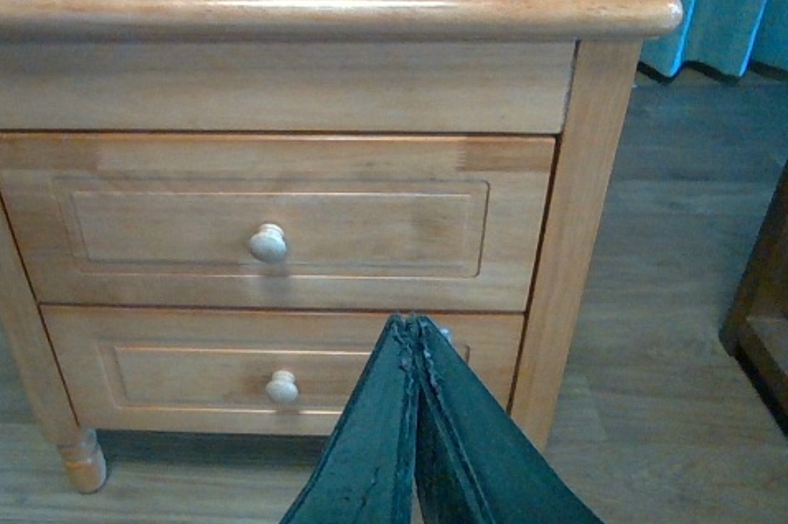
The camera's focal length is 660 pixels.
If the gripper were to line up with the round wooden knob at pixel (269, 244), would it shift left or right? left
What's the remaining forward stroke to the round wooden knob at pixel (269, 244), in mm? 283
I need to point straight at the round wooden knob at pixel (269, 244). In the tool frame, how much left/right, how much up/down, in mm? left: 55 / down: 184
